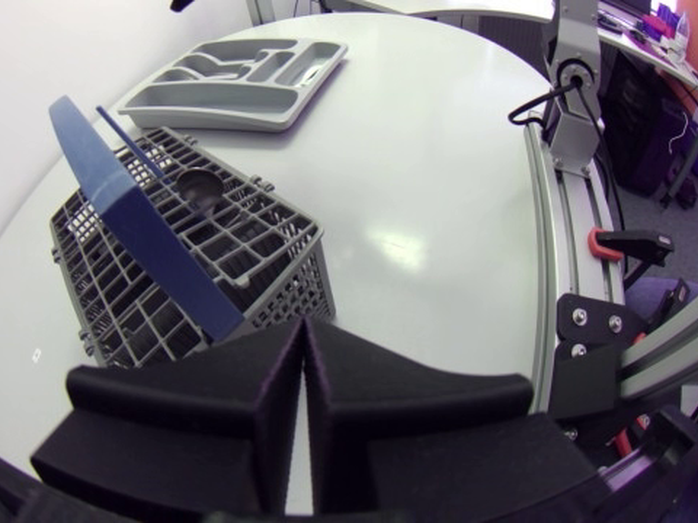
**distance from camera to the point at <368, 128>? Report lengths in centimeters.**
41.3 cm

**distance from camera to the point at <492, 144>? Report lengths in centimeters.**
38.3 cm

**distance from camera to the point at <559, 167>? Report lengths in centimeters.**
29.8 cm

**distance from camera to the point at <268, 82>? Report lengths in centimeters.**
43.6 cm

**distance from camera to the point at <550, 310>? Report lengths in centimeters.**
23.3 cm

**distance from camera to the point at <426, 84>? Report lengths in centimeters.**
47.0 cm

